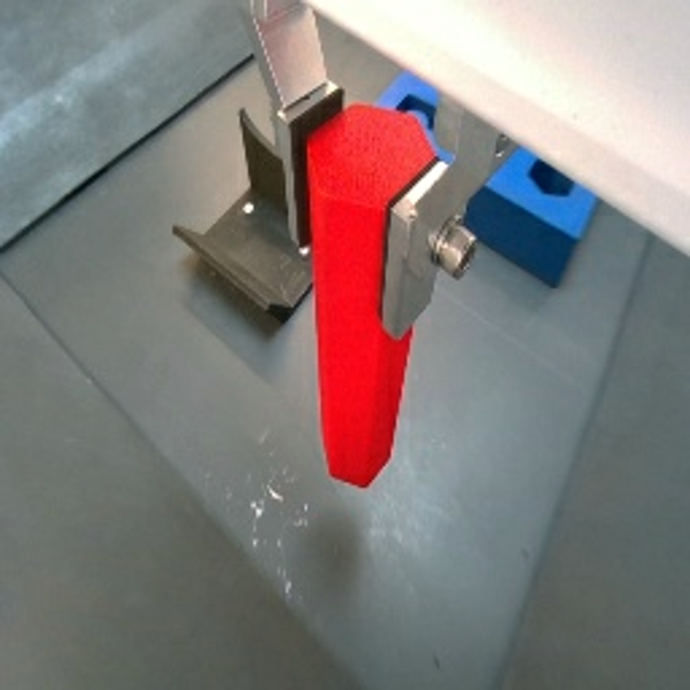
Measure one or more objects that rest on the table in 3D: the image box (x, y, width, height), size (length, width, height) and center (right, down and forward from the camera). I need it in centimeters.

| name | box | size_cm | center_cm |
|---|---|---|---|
| black plastic holder | [172, 111, 141, 210] | [12.1, 10.7, 5.4] | [-8.2, -8.0, 39.8] |

